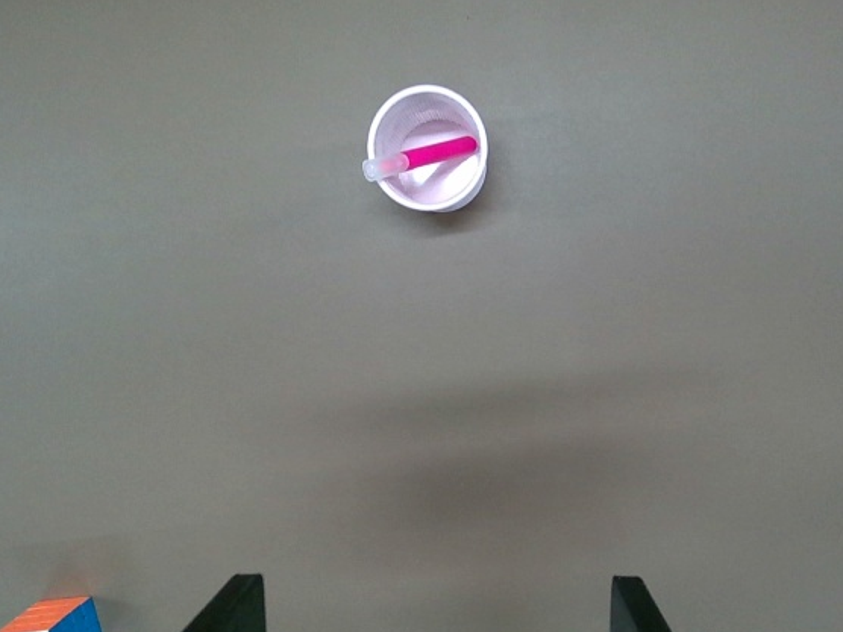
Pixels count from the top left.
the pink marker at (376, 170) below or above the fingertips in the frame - above
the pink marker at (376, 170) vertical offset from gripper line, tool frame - up: 18.0 cm
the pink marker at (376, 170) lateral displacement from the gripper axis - left: 6.3 cm
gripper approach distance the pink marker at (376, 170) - 27.4 cm
